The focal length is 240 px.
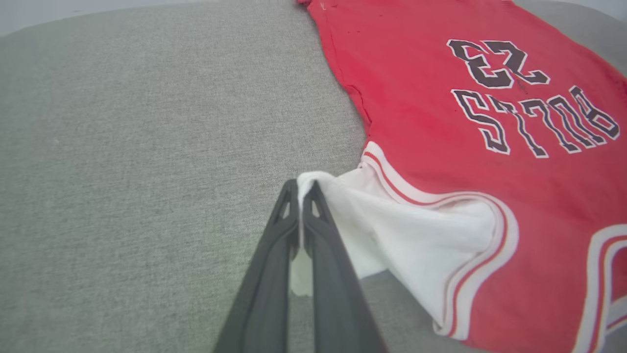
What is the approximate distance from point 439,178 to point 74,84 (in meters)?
0.313

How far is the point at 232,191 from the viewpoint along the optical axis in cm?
15.5

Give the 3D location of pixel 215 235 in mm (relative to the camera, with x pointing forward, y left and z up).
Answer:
(141, 58, -40)

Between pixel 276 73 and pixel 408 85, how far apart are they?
120 mm

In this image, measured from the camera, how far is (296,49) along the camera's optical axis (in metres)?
0.240

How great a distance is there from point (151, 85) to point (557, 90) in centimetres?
38.5

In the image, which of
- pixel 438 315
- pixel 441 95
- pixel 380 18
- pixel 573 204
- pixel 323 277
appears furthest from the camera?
pixel 380 18

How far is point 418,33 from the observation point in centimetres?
26.7

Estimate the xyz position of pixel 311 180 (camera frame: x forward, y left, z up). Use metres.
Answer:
(0.095, 0.001, -0.005)

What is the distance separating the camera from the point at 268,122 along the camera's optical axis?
7.27 inches

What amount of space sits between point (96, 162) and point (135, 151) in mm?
27

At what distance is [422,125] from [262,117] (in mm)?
127

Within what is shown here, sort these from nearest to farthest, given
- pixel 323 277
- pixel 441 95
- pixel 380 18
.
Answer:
pixel 323 277 → pixel 441 95 → pixel 380 18

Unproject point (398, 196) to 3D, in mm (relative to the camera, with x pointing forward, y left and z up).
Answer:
(152, -55, -18)

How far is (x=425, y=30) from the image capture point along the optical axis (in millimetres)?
272

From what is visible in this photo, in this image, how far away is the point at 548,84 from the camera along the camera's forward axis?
232mm

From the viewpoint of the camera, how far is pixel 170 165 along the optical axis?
0.162 meters

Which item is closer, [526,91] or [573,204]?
[573,204]

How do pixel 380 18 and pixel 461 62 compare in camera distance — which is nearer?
pixel 461 62

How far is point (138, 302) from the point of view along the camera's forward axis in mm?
122

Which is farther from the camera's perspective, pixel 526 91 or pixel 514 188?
pixel 526 91

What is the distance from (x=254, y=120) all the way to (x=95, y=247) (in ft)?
0.419

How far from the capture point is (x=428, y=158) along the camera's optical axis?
0.564 ft
